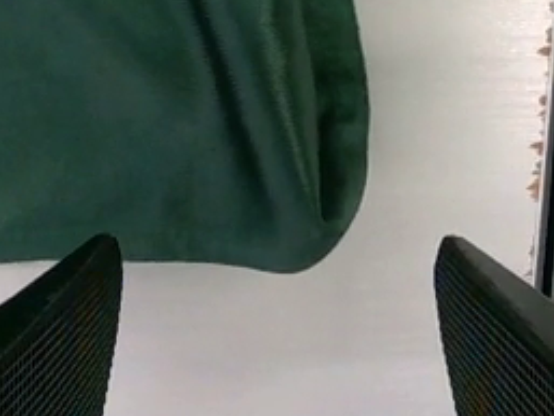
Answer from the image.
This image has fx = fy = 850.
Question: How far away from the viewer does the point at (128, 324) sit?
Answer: Measured from the camera, the point at (128, 324) is 21.1 centimeters away.

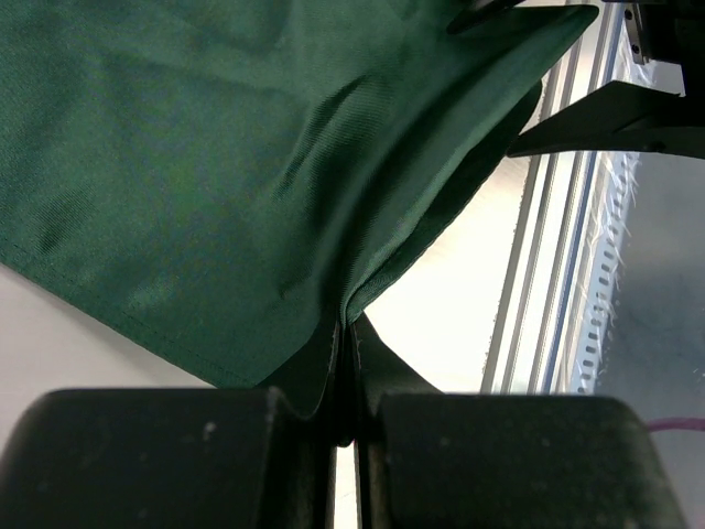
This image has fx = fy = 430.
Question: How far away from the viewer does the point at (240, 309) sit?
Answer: Measured from the camera, the point at (240, 309) is 17.6 centimeters away.

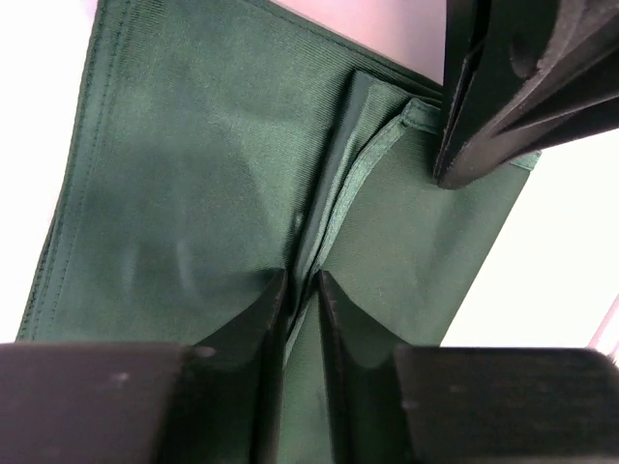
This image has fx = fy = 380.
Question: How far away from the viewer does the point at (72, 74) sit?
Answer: Measured from the camera, the point at (72, 74) is 11.3 centimeters away.

